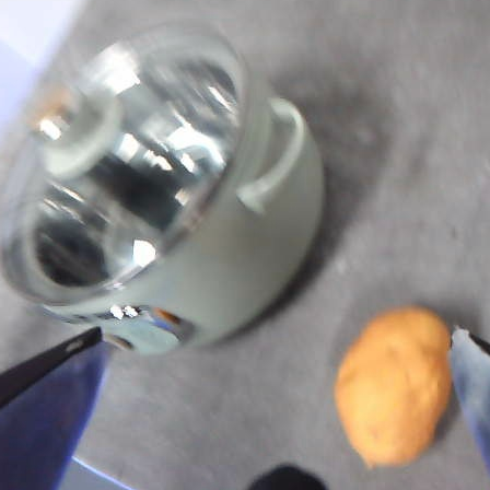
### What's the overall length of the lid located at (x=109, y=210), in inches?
9.2in

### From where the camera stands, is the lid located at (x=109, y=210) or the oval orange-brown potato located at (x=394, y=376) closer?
the oval orange-brown potato

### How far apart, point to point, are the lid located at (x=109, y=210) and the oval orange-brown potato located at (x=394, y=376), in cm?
31.6cm

